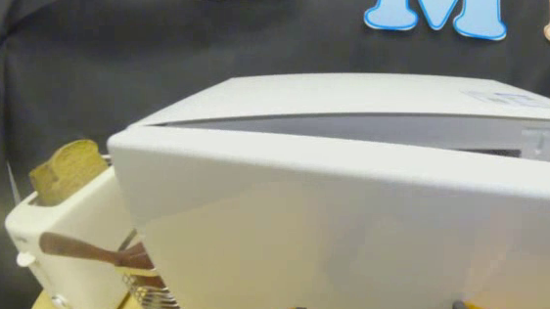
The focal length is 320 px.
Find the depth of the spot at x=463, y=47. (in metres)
around 0.61m
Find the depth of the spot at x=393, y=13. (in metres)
around 0.60m
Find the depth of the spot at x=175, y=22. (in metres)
around 0.61m
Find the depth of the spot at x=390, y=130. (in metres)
around 0.19m
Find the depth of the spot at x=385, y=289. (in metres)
around 0.14m
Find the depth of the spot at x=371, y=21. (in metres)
around 0.61m
